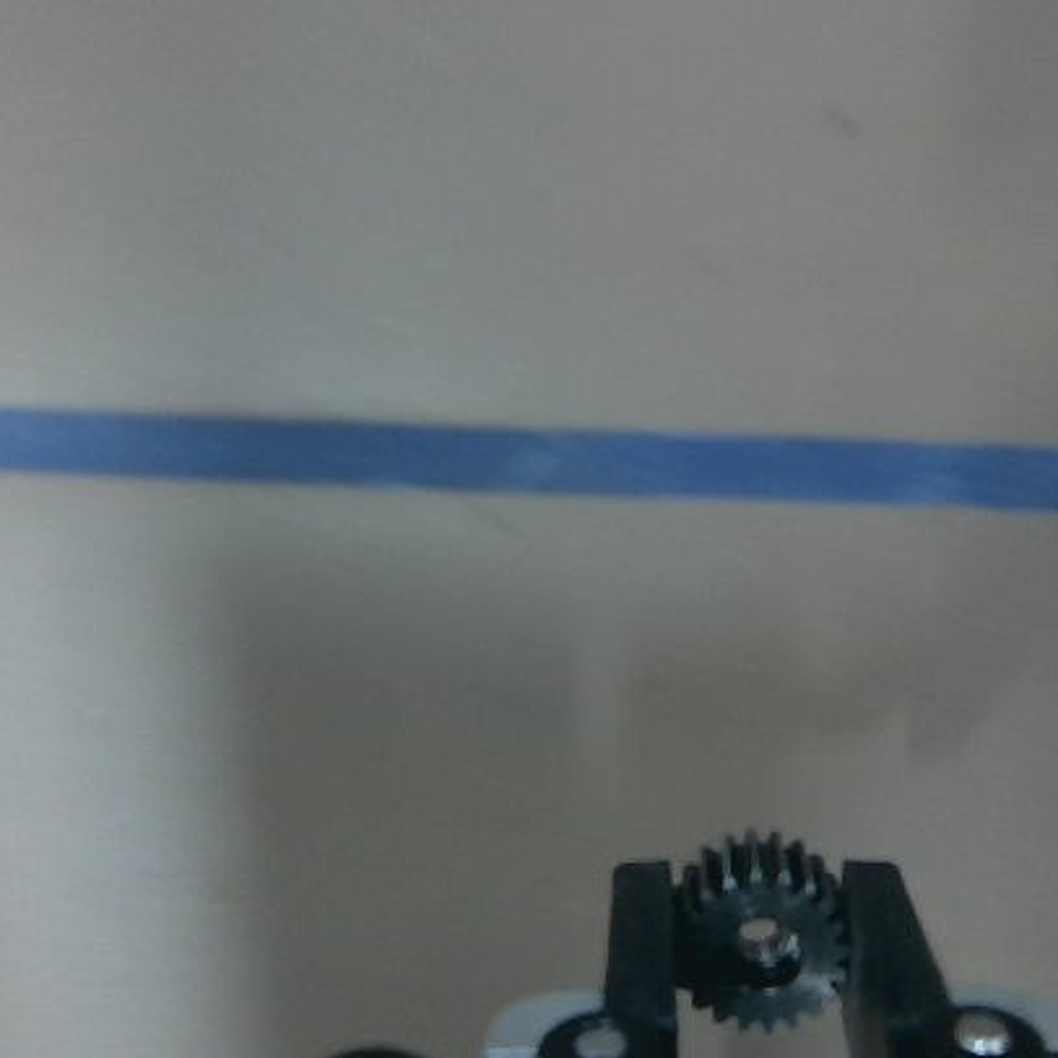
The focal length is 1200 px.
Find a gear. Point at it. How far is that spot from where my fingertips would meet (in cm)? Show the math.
Where the fingertips would meet: pixel (755, 935), depth: about 16.0 cm
Gear: pixel (762, 929), depth: about 15.8 cm
Forward = object depth - fingertip depth = 15.8 - 16.0 = -0.2 cm
Right of the fingertips: about 0.1 cm
Down from the fingertips: about -0.1 cm
Distance = sqrt(forward^2 + right^2 + down^2) = sqrt((-0.2)^2 + 0.1^2 + (-0.1)^2) = 0.2 cm
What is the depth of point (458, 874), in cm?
20.1
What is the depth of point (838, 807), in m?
0.198
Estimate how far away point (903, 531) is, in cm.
18.9
